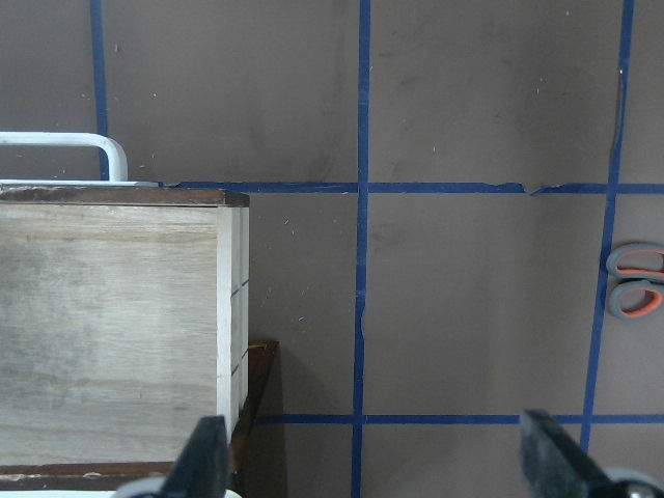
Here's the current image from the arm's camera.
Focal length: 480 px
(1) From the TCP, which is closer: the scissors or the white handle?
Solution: The white handle is nearer.
